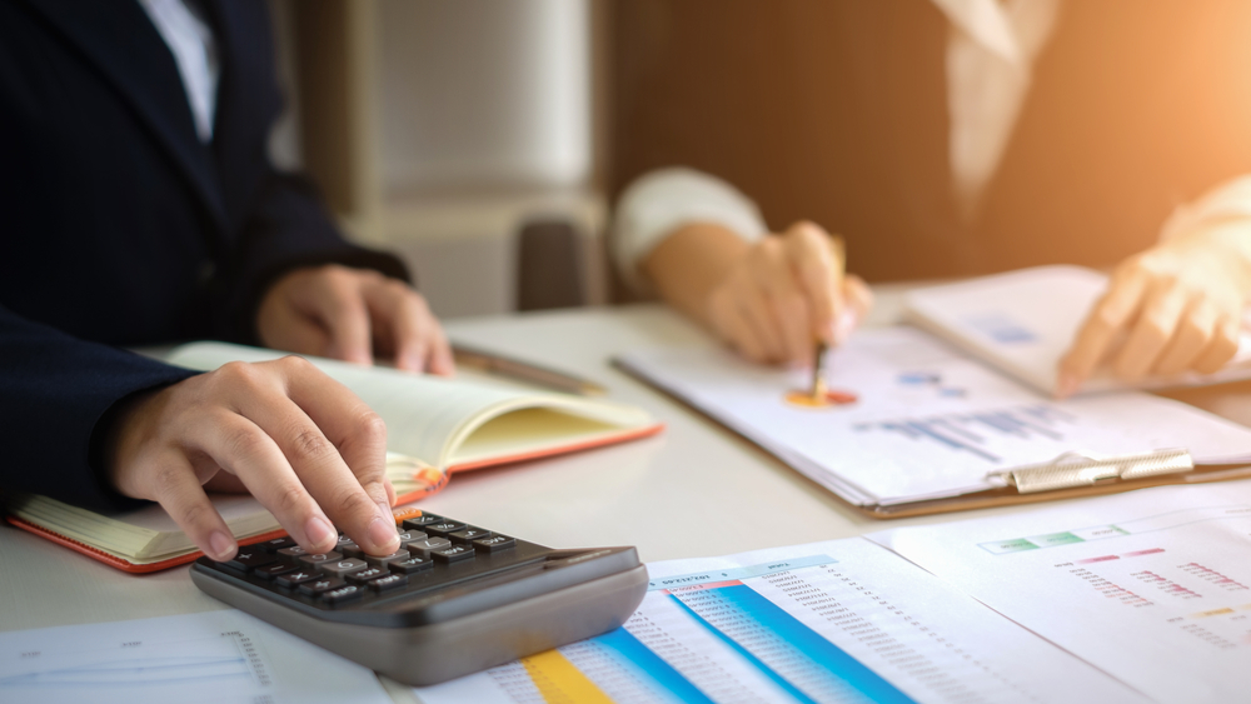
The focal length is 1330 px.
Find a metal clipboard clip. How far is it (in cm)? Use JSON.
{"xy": [1092, 469], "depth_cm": 60.2}
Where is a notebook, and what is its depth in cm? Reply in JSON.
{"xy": [412, 463], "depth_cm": 59.6}
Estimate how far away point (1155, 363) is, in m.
0.76
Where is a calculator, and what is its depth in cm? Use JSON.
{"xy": [432, 598], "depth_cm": 45.6}
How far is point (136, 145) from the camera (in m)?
0.84
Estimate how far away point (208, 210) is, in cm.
88.9
